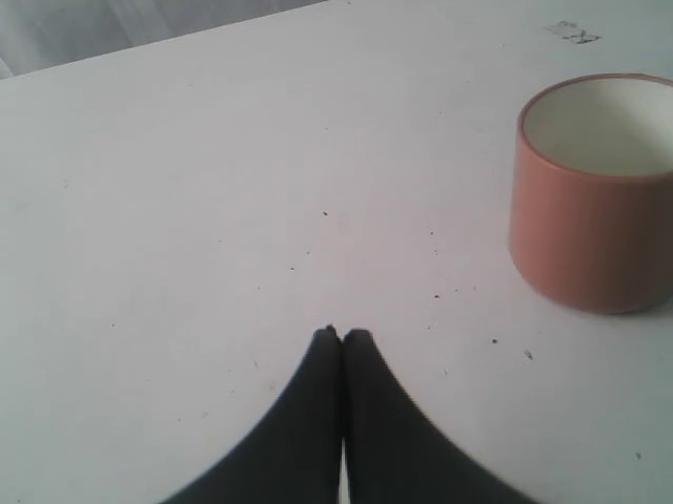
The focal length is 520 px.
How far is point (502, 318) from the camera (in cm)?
26.0
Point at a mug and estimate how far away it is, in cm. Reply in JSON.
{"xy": [595, 200], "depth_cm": 20.5}
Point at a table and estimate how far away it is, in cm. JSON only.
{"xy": [209, 209], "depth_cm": 38.2}
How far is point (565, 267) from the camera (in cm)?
23.9
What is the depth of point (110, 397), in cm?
27.3
